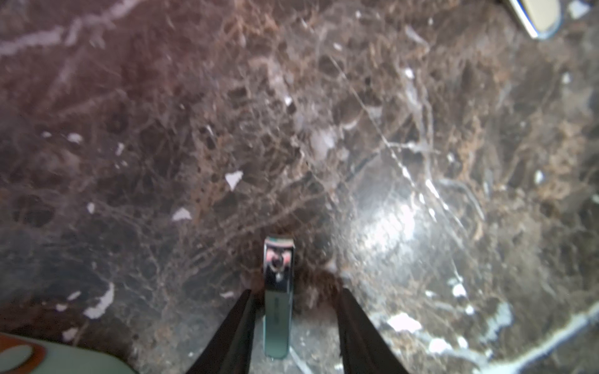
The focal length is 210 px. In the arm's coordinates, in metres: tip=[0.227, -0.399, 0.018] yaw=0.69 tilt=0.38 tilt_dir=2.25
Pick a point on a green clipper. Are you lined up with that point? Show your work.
Green clipper: pixel (277, 298)
Going straight down, the gripper lands at: (294, 300)
Error right in the picture ≈ -0.008 m
Error up in the picture ≈ 0.005 m
Picture right, in the arm's axes = (cos(yaw), sin(yaw)) = (cos(0.69), sin(0.69)) = (0.771, 0.637)
Picture up, in the arm's axes = (-sin(yaw), cos(yaw)) = (-0.637, 0.771)
Move = error right * picture right + error up * picture up = -0.008 * (0.771, 0.637) + 0.005 * (-0.637, 0.771) = (-0.009, -0.001) m
New position = tip + move = (0.227, -0.399) + (-0.009, -0.001) = (0.218, -0.400) m
Length of the move = sqrt((-0.009)^2 + (-0.001)^2) = 0.009 m
Lined up (within 0.02 m)? 0.009 < 0.02, so yes
